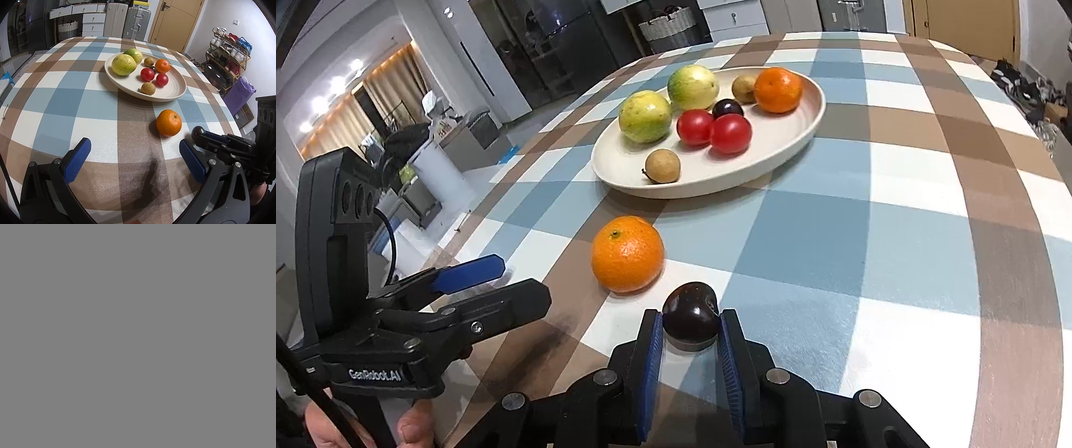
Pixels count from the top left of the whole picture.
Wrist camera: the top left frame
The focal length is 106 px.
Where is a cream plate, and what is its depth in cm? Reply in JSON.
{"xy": [174, 89], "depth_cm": 24.2}
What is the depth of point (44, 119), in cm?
12.4
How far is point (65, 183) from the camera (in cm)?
4.2
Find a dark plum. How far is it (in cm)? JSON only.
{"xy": [199, 131], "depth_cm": 14.8}
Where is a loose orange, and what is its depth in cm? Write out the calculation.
Position in the image: (169, 123)
Edge pixels: (159, 133), (177, 113)
Apparent size = sqrt((177 - 159)**2 + (133 - 113)**2) = 27 px
Physical size ~ 3.9 cm
Distance = focal length * physical size / apparent size = 106 * 3.9 / 27 = 15.3 cm
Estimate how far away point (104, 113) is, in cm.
16.3
